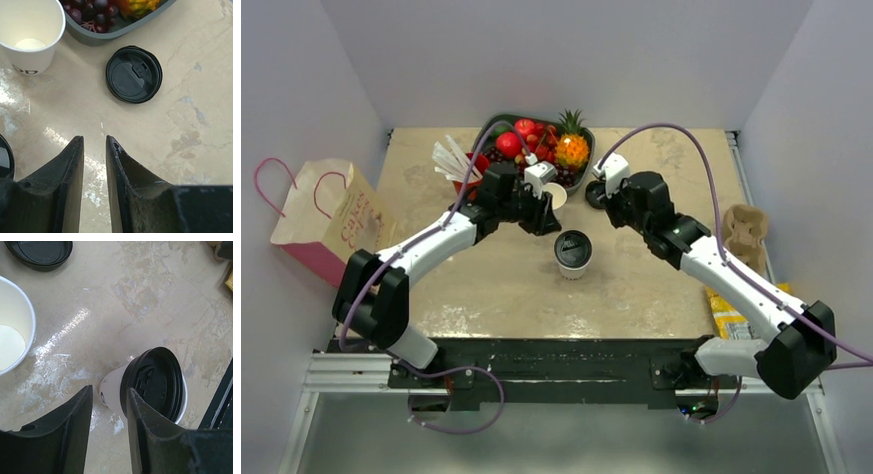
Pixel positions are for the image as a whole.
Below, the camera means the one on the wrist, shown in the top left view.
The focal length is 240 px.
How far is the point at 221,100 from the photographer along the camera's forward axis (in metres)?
0.446

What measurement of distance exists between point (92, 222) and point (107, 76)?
0.217 metres

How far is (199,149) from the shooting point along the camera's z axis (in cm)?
41.4

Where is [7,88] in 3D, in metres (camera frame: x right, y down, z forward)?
(-0.164, -0.043, 0.341)

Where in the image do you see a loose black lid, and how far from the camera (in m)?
(134, 75), 0.385 m

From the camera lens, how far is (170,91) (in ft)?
1.373

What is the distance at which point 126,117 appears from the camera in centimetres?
38.6

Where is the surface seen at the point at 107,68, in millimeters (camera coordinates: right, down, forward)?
(-14, -75, 364)

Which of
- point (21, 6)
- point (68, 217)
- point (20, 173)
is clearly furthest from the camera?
point (20, 173)

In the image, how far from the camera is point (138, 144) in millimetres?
384

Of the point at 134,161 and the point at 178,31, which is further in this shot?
the point at 178,31

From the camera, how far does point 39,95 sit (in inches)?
13.88

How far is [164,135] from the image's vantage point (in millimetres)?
400

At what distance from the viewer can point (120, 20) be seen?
15.67 inches

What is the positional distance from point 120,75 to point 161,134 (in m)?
0.118

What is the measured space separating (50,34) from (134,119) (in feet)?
0.602

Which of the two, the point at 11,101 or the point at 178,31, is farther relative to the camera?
the point at 178,31

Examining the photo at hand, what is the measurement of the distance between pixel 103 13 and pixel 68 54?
86mm
